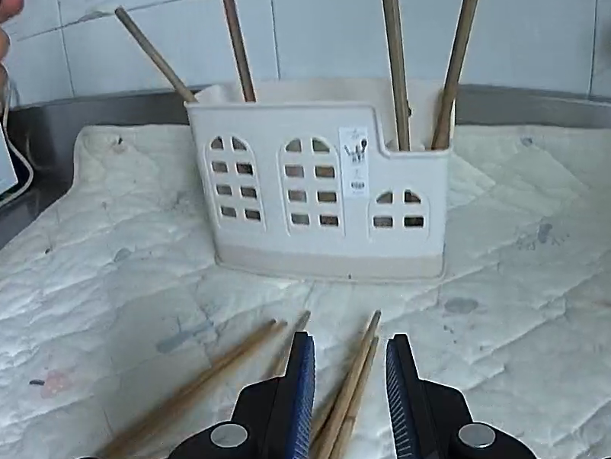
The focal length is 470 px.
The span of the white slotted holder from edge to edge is 19.1 cm.
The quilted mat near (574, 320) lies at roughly 30.6 cm from the camera.
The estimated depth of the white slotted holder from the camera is 33.1 cm.
